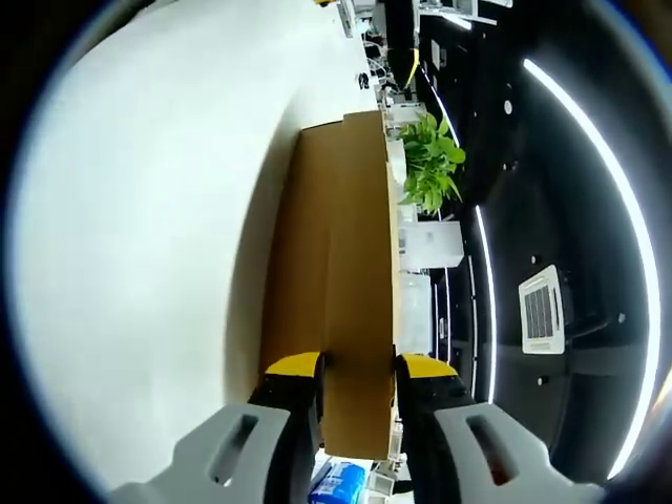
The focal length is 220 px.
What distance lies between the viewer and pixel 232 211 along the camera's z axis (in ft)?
0.421

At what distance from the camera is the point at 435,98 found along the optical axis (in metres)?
4.274

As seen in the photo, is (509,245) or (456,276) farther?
(456,276)

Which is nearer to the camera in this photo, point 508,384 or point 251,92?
point 251,92

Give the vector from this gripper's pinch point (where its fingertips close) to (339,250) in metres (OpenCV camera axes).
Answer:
(-0.020, -0.059, 0.014)

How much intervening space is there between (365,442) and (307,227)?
0.152m

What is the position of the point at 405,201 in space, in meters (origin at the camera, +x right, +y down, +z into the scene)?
(0.196, -0.206, 0.796)

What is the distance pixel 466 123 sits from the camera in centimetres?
368.0

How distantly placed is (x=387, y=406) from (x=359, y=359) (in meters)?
0.032

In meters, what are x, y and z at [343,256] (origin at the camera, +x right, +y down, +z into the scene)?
(-0.006, 0.000, 0.139)

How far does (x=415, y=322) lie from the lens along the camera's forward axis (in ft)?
3.756

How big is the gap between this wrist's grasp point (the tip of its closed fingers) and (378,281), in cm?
4.1

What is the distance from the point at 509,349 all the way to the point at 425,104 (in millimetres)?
5641

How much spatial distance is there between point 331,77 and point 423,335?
3.942 feet

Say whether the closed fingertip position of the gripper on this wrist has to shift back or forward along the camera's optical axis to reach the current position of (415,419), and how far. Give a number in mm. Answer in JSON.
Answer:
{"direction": "back", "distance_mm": 69}

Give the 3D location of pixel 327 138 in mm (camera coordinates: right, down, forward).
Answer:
(-27, -118, 198)

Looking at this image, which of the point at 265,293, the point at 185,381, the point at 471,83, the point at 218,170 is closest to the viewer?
the point at 185,381

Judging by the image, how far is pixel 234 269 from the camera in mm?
130

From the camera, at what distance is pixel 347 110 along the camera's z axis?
0.448m

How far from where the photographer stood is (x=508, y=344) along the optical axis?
2.639 m

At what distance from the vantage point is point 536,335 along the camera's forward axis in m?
1.813

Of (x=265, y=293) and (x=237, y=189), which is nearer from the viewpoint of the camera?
(x=237, y=189)

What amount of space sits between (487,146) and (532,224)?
5.894ft

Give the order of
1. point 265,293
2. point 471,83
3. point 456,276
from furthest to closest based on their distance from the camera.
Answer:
1. point 456,276
2. point 471,83
3. point 265,293

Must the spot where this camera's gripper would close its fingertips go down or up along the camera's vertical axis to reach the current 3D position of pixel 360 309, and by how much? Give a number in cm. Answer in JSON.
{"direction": "up", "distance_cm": 2.5}

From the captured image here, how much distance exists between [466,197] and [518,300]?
2.704 metres

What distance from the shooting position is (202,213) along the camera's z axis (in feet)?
0.335
